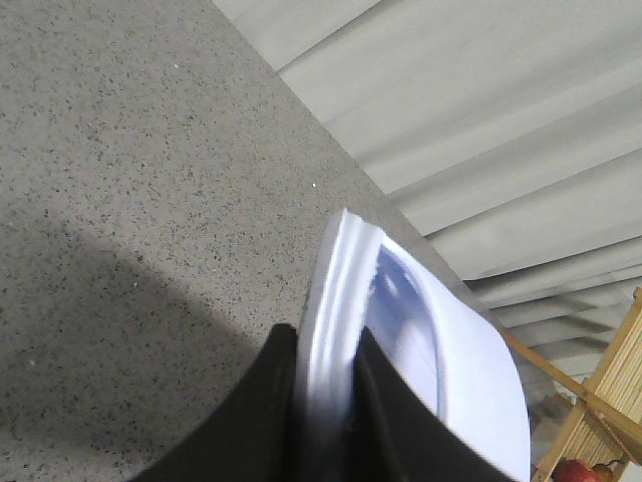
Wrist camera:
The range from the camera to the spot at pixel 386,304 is 15.1 cm.
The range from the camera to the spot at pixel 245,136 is 45.9 cm.
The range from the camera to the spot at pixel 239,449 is 6.7 cm.
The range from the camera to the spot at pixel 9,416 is 22.6 cm.
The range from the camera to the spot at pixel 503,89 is 58.8 cm.
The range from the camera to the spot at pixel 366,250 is 11.3 cm.
